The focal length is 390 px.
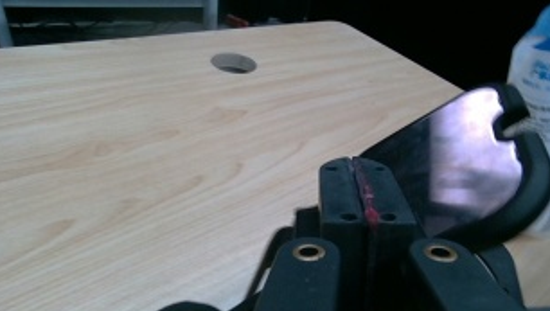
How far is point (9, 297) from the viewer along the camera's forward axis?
0.649ft

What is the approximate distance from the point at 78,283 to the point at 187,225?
0.214 feet

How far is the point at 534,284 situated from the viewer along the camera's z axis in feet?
0.808

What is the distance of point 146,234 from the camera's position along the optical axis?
238 mm

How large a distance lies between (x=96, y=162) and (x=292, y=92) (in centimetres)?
20.2

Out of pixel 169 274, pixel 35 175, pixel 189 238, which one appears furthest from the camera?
pixel 35 175

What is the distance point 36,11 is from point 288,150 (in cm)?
150.3

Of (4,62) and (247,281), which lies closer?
(247,281)

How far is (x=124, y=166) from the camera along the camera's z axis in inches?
11.12

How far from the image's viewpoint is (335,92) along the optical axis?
0.423m

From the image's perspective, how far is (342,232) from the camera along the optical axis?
3.04 inches

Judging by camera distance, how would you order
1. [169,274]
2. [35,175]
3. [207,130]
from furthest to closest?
[207,130], [35,175], [169,274]

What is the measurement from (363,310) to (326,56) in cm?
44.7

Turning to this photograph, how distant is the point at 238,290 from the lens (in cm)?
21.7

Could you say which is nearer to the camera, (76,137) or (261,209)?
(261,209)

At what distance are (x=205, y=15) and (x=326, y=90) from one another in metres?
1.399

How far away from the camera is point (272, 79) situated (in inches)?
16.59

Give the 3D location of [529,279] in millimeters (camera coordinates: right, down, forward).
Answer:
(175, 86, 249)

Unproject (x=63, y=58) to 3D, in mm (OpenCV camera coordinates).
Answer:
(-195, -90, 385)

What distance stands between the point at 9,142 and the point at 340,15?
125.6cm

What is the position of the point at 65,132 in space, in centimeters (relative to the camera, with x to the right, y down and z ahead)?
(-15.2, -1.7, 30.2)

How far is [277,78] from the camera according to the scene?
1.398 feet

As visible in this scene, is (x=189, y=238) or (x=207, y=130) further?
(x=207, y=130)
